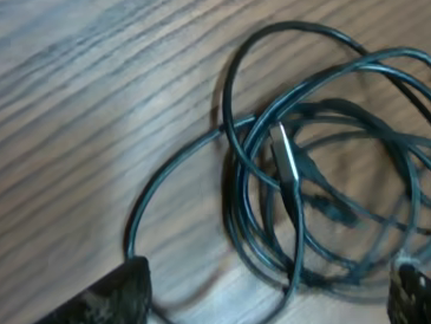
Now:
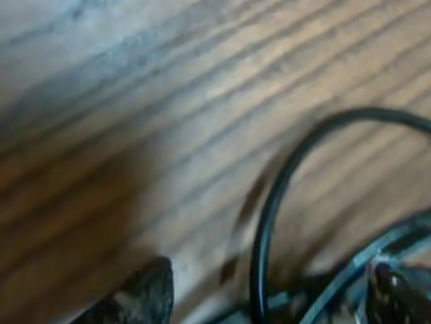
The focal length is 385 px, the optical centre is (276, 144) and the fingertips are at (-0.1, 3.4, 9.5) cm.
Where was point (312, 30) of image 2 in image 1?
out of view
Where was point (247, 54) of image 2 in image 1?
out of view
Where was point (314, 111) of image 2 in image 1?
[257, 24]
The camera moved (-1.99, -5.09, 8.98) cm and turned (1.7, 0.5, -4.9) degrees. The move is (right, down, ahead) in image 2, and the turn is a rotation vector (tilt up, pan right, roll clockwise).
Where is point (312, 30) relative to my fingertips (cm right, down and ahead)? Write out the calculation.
Same point in image 1: out of view, so can't triangulate
Estimated depth ≈ 12.7 cm
Right of the camera = (x - centre x) × depth / focal length = (312 - 276) × 12.7 / 385 = 1.2 cm
Down from the camera = (y - centre y) × depth / focal length = (30 - 144) × 12.7 / 385 = -3.8 cm
From the fingertips = (right, down, depth) - fingertips = (1.2, -3.8, 12.7) - (-0.1, 3.4, 9.5) = (1.3, -7.2, 3.2) cm
Between the fingers? no
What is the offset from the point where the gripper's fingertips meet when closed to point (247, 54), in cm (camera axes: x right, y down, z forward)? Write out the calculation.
Same point in image 1: out of view, so can't triangulate
Estimated depth ≈ 11.7 cm
Right of the camera = (x - centre x) × depth / focal length = (247 - 276) × 11.7 / 385 = -0.9 cm
Down from the camera = (y - centre y) × depth / focal length = (54 - 144) × 11.7 / 385 = -2.7 cm
From the fingertips = (right, down, depth) - fingertips = (-0.9, -2.7, 11.7) - (-0.1, 3.4, 9.5) = (-0.8, -6.1, 2.2) cm
Between the fingers? no
